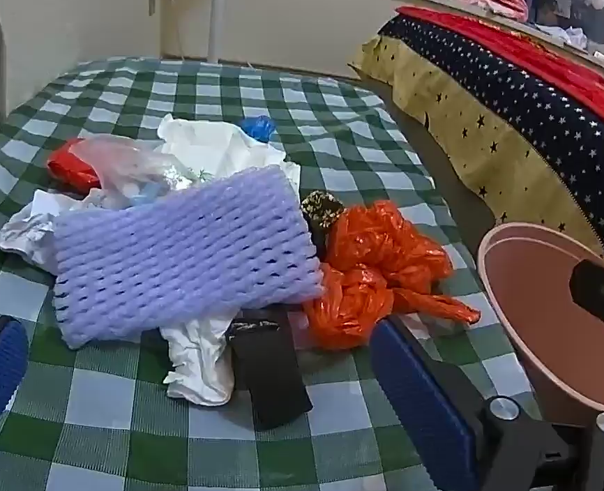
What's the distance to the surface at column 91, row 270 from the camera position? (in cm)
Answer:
About 21.4 cm.
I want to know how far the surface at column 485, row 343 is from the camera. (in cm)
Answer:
About 26.5 cm.
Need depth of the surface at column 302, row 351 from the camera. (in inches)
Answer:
About 9.5 in.
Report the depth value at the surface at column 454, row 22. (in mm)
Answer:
About 882 mm.
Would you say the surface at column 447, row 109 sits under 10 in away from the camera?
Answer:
No.
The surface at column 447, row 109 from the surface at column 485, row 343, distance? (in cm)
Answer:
About 65.6 cm.
